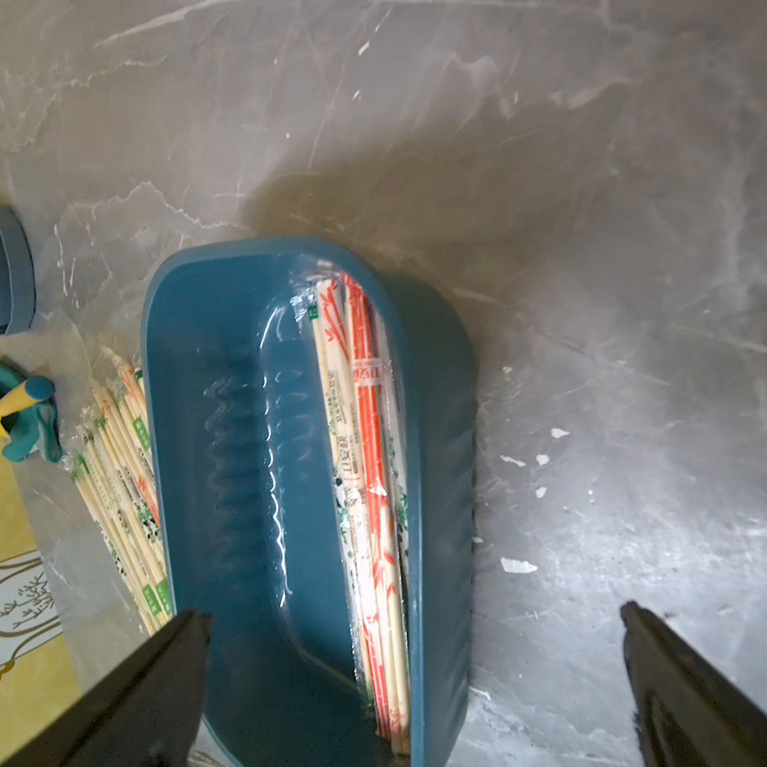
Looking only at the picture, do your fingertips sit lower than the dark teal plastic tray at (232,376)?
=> Yep.
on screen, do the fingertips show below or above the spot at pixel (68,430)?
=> Below.
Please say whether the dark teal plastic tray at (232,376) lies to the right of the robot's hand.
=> Nope.
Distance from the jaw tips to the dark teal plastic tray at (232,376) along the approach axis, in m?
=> 0.160 m.
